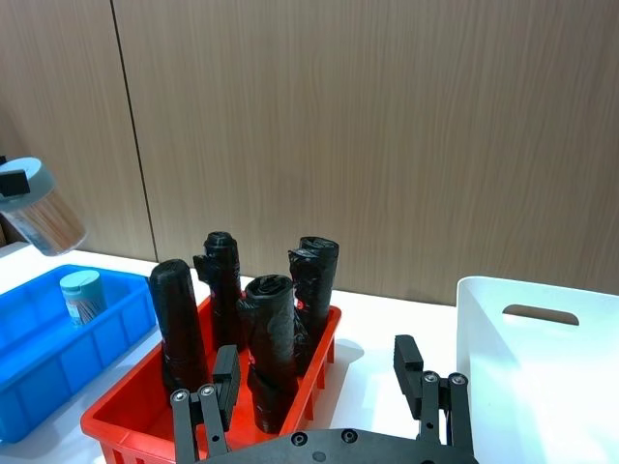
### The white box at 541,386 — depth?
Its depth is about 0.441 m.

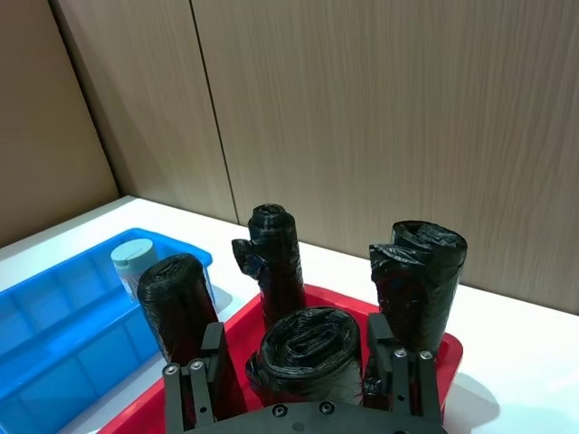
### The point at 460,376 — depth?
Its depth is about 0.316 m.

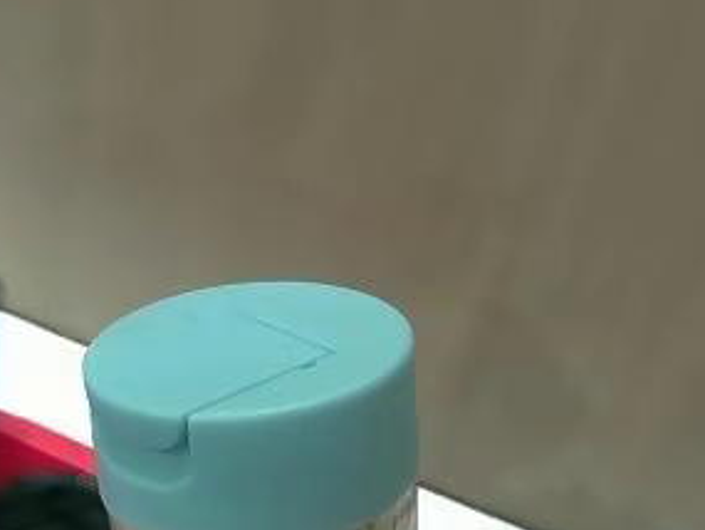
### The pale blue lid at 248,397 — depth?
Its depth is about 0.114 m.

